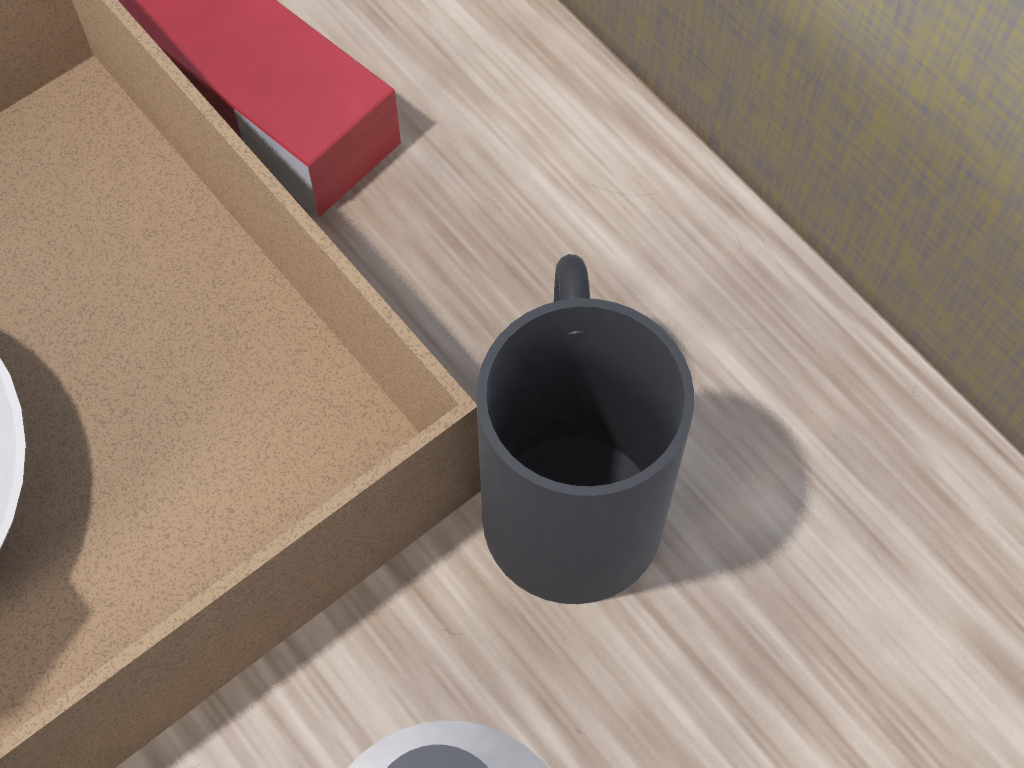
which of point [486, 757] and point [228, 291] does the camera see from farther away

Point [228, 291]

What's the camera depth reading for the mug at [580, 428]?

Around 571 millimeters

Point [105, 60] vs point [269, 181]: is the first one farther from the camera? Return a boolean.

True

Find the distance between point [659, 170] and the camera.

Around 634 millimeters

